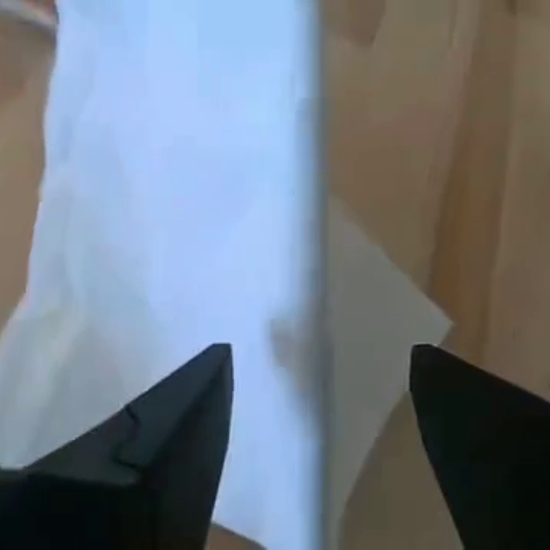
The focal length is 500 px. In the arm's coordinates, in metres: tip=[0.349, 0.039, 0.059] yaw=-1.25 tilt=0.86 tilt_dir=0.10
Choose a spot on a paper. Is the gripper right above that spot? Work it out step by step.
Paper: pixel (176, 254)
Spot straight below the gripper: (254, 426)
Error right in the image ≈ -0.032 m
Error up in the image ≈ 0.061 m
Image right, in the arm's axes = (cos(yaw), sin(yaw)) = (cos(-1.25), sin(-1.25)) = (0.315, -0.949)
Image up, in the arm's axes = (-sin(yaw), cos(yaw)) = (0.949, 0.315)
Move = error right * image right + error up * image up = -0.032 * (0.315, -0.949) + 0.061 * (0.949, 0.315) = (0.048, 0.050) m
Goal = tip + move = (0.349, 0.039) + (0.048, 0.050) = (0.397, 0.089) m
Length of the move = sqrt(0.048^2 + 0.050^2) = 0.069 m
Lined up (within 0.02 m)? 0.069 >= 0.02, so no
